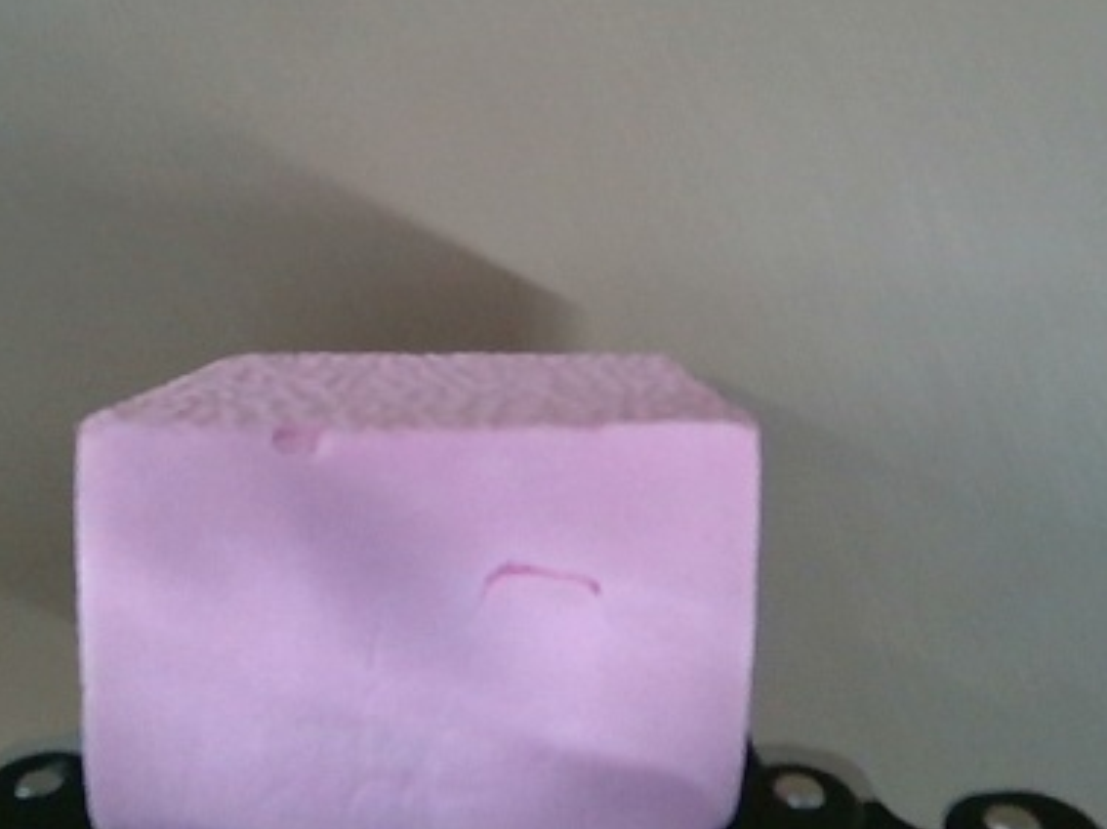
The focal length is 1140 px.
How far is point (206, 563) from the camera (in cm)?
9.9
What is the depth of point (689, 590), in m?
0.103
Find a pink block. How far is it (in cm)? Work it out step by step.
Pixel: (420, 607)
Endpoints: (83, 663), (748, 663)
Apparent size = 748 - 83 = 665 px
True size ~ 6.0 cm
Depth = focal length * true size / apparent size = 1140 * 6.0 / 665 = 10.3 cm
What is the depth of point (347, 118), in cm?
17.4
